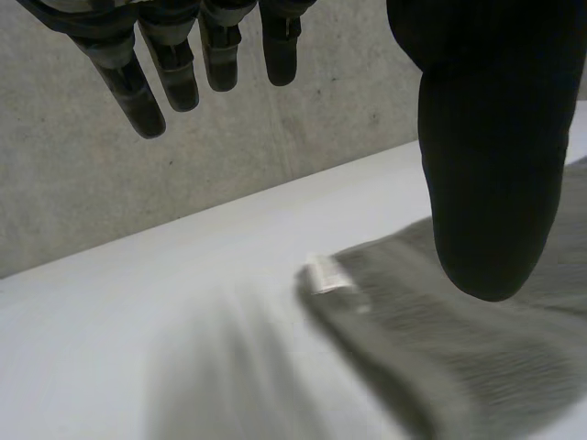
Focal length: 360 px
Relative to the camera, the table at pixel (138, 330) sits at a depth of 16.8 in.
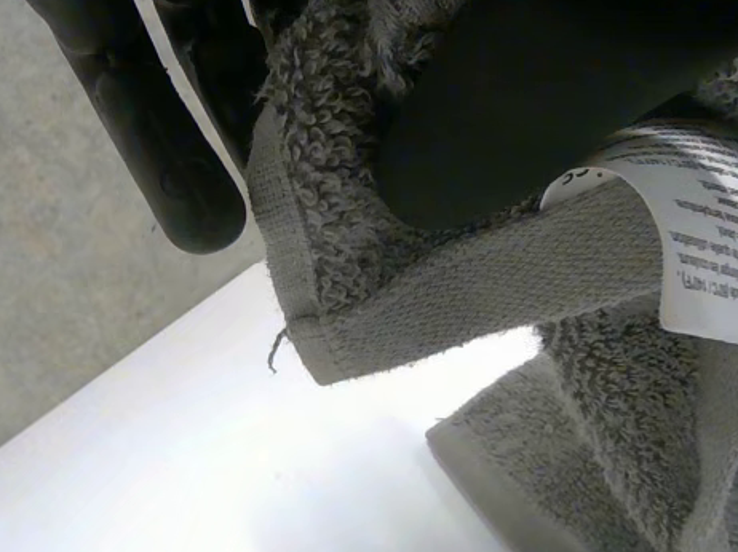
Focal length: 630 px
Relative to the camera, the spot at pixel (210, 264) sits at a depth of 28.0 in.
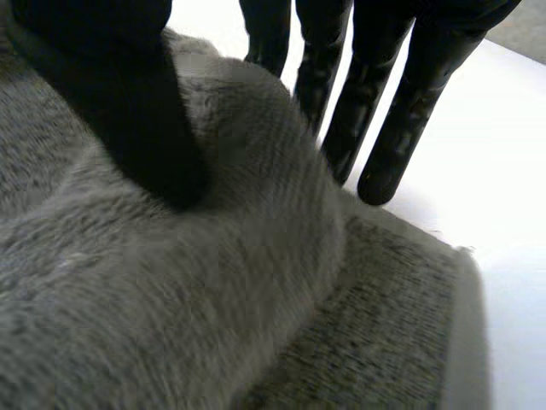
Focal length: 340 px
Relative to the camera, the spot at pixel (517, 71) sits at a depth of 18.1 in.
